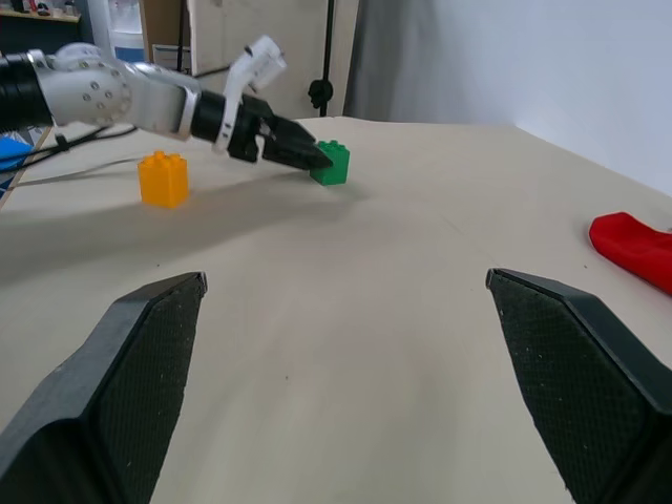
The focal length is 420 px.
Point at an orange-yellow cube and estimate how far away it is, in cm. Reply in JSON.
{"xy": [164, 179], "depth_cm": 35.5}
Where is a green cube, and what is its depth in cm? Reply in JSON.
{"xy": [336, 168], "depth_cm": 45.0}
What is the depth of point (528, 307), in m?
0.09
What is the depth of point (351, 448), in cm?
19.5
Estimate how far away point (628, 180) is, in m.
0.63
